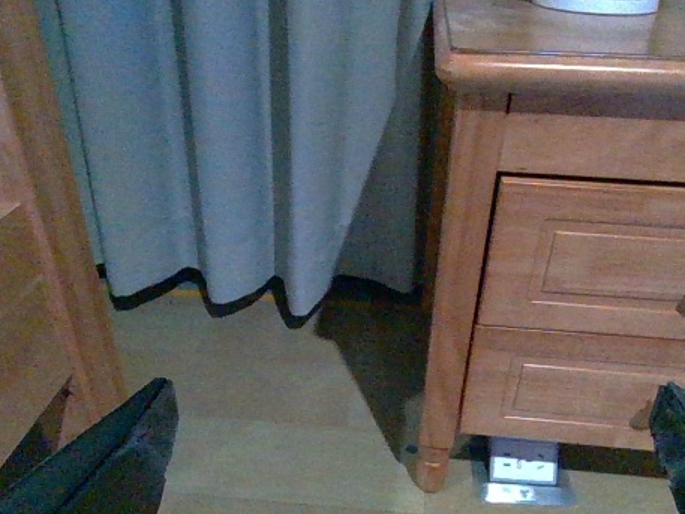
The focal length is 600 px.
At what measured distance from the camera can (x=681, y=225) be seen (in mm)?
478

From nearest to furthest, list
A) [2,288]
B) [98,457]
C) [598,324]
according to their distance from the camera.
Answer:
1. [98,457]
2. [2,288]
3. [598,324]

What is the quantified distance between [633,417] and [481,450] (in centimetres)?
20.6

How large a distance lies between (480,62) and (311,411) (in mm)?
536

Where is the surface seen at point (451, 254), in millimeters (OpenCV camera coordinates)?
(95, -2, 518)

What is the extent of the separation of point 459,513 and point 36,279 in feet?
1.629

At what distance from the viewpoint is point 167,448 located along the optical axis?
98 mm

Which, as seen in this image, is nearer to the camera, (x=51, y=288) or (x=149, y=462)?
(x=149, y=462)

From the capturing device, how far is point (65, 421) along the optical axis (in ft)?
1.827

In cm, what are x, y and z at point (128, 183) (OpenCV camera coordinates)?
(-30.7, -10.5, 86.7)

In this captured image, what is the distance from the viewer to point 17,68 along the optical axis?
43.2 cm

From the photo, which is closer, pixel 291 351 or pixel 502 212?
pixel 502 212

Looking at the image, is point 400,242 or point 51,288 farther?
point 400,242

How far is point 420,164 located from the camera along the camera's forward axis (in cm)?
87.5

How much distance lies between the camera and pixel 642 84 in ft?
1.369

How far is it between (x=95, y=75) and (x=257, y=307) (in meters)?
0.430

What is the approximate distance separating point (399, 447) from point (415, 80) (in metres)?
0.482

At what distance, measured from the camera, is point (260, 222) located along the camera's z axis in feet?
2.968

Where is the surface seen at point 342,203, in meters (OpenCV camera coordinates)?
(0.000, -0.080, 0.898)

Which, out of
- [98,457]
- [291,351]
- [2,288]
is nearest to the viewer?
[98,457]

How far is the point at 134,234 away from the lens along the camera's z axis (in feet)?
3.000

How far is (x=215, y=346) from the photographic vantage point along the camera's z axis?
0.927 meters

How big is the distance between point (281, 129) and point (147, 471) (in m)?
0.776
